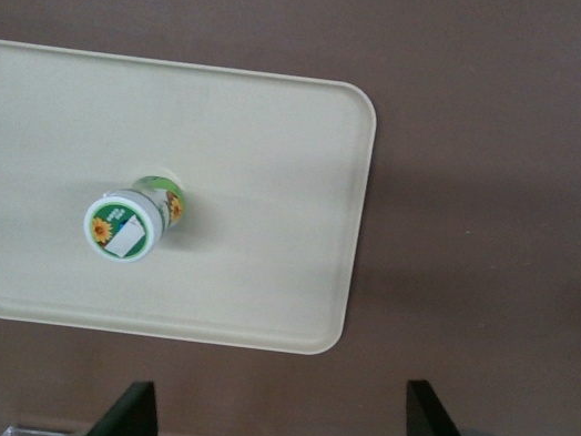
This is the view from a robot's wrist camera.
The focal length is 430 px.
<question>Which object has the greater depth, the surface at (562, 48) or the surface at (160, 384)?</question>
<answer>surface at (160, 384)</answer>
<question>Give me the range from the camera to the surface at (252, 338). Measure in metres. Number only.</question>
<answer>0.448</answer>
<question>Compute the depth of the surface at (404, 358) in camera coordinates. Measure in metres. Number only.</question>
<answer>0.447</answer>
<question>Report the depth value at the surface at (538, 215). Measure in metres. Number only.</question>
<answer>0.391</answer>
